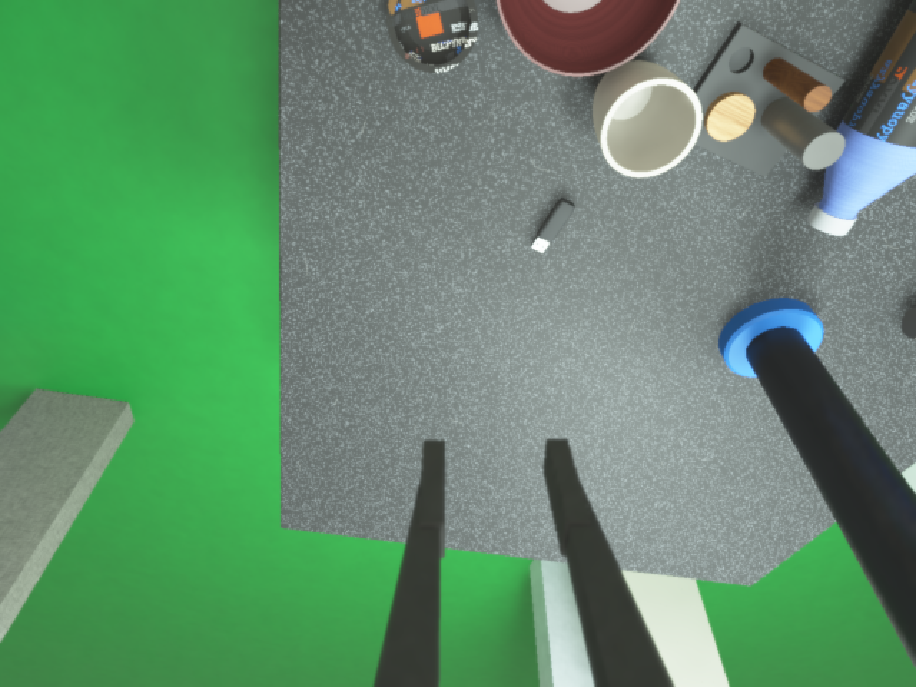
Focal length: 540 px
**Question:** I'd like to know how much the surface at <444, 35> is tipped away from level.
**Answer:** ~0°

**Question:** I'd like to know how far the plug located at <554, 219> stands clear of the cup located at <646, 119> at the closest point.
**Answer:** ~6 cm

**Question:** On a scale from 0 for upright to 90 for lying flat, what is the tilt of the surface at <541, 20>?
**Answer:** ~34°

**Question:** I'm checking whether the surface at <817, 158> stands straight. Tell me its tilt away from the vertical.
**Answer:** ~90°

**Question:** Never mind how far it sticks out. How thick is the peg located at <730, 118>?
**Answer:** ~3 cm

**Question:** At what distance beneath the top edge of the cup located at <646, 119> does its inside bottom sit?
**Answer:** ~7 cm

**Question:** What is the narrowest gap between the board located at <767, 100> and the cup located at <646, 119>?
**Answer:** ~2 cm

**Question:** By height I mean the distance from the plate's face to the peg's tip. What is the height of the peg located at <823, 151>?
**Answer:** ~7 cm

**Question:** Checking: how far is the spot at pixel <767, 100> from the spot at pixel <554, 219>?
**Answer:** ~17 cm

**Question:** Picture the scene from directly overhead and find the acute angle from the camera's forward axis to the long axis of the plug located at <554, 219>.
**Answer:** ~25°

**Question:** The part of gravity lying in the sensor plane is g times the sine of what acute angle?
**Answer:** ~42°

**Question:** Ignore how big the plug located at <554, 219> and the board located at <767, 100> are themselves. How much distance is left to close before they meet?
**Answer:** ~9 cm

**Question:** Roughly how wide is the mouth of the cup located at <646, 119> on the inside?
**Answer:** ~5 cm

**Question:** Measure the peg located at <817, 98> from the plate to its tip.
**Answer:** ~6 cm

